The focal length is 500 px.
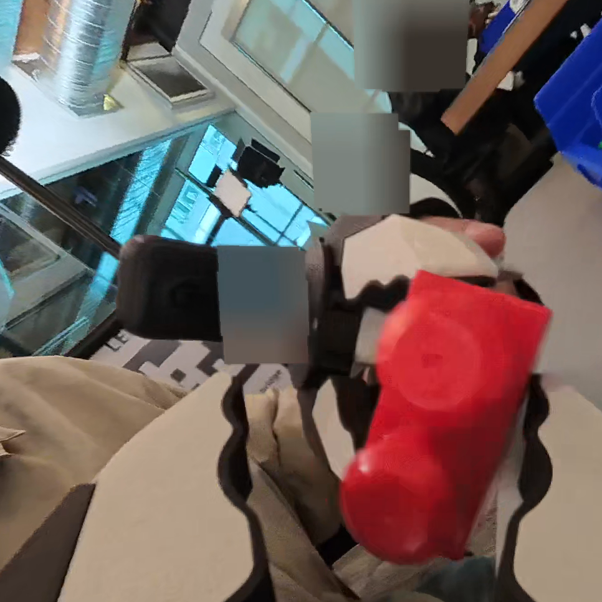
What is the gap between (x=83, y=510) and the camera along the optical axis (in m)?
0.084

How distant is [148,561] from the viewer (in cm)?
7.2

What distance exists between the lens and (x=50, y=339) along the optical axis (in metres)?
4.576

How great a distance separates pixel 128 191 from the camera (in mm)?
5005

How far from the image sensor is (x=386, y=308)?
0.226 m

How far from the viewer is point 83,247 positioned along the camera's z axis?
4.739 meters

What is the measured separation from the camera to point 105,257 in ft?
16.218

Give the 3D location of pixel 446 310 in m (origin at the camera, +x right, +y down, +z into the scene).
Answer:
(0.033, 0.003, 0.110)

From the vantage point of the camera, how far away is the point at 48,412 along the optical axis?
0.434 m

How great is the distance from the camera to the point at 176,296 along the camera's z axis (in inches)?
9.59
